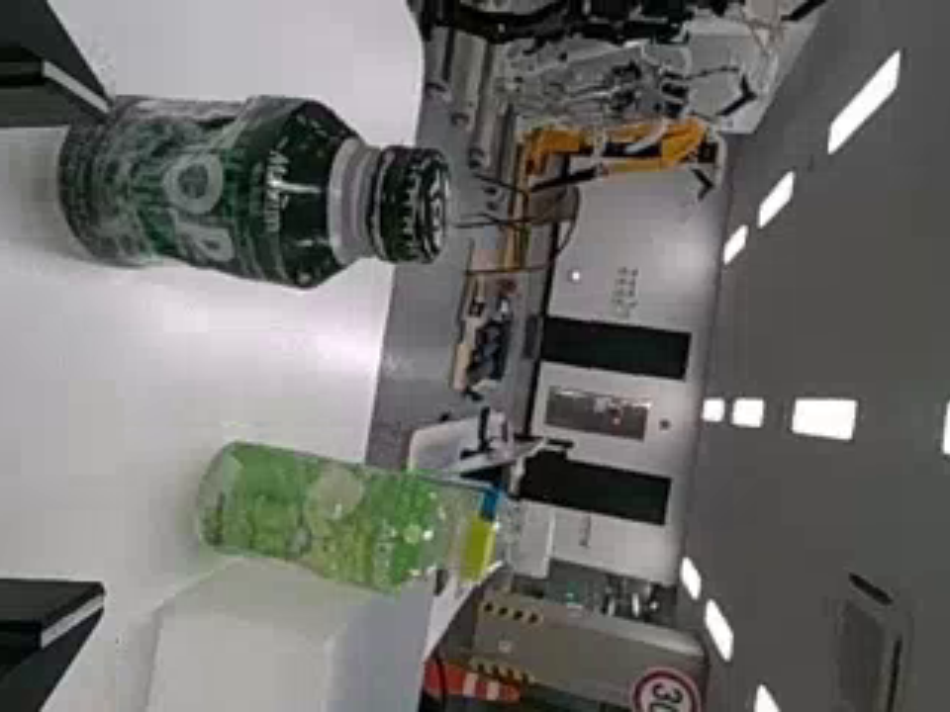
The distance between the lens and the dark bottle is 19 cm.
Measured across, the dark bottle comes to 6 cm.
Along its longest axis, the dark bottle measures 14 cm.
